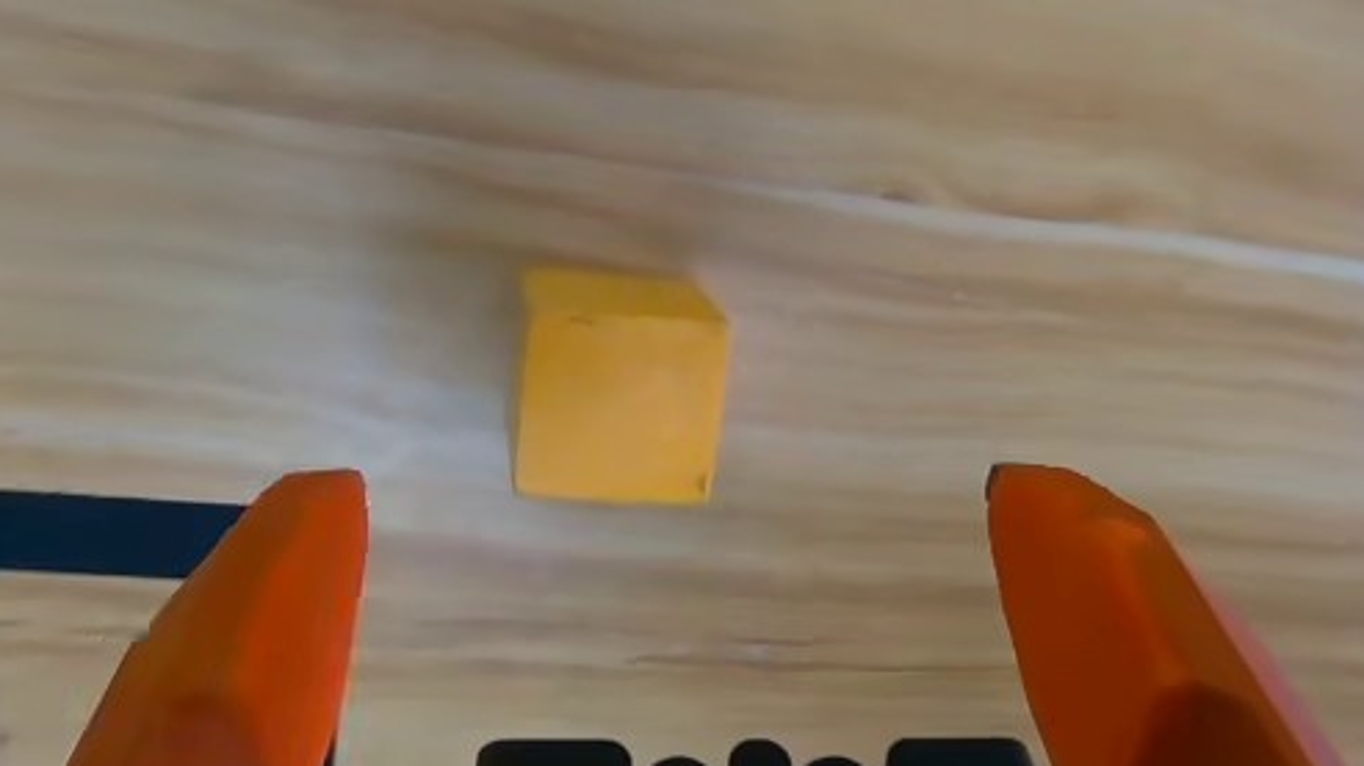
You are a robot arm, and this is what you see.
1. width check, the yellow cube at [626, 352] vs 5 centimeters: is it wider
no
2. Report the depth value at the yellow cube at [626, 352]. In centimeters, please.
20.8
